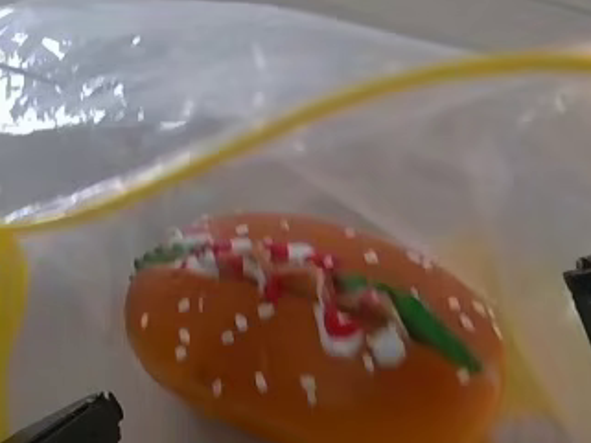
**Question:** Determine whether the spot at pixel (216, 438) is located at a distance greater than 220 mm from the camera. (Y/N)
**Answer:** N.

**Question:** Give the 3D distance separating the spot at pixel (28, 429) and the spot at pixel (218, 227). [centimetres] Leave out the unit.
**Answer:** 6.8

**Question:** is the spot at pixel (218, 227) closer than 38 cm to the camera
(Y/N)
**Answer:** Y.

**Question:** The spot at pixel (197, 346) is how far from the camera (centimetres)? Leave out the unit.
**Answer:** 13.7

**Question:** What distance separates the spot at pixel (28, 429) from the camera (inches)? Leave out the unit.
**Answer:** 3.6

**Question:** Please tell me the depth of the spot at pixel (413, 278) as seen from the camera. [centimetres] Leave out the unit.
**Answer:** 13.7

